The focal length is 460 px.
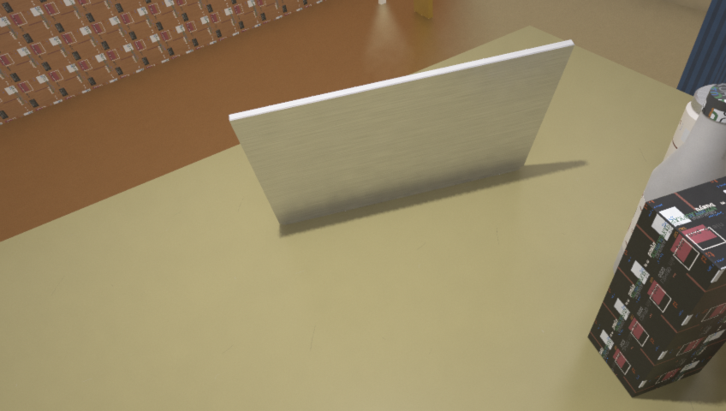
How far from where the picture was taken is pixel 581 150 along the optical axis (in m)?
0.673

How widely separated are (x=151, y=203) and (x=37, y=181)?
2.136 meters

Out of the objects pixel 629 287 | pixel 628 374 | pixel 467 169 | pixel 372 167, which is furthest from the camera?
pixel 467 169

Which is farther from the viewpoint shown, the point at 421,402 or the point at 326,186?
the point at 326,186

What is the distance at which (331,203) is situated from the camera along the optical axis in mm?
619

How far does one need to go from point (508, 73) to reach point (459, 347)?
0.290m

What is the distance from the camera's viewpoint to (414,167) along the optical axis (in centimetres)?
59.0

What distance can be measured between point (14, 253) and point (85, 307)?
7.46 inches

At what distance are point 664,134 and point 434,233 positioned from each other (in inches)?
15.12

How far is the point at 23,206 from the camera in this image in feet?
7.320

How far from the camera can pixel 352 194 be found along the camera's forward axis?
0.612m

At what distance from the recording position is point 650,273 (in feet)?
1.154

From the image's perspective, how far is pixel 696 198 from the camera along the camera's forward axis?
330 millimetres

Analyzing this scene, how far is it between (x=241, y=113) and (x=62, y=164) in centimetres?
248.8

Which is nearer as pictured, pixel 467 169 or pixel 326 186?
pixel 326 186

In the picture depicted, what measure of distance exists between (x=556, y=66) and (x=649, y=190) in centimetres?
15.7

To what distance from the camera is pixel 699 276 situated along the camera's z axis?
0.306m

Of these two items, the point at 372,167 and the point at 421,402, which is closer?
the point at 421,402

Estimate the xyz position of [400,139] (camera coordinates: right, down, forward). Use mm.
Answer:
(43, -77, 532)

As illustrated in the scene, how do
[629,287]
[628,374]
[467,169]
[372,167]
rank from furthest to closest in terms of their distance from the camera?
[467,169]
[372,167]
[628,374]
[629,287]

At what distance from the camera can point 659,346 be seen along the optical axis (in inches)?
14.40

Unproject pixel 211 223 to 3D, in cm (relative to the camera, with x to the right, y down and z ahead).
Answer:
(-21.7, 2.5, 66.1)

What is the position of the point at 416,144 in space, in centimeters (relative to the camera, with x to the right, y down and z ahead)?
(6.4, -7.3, 54.8)
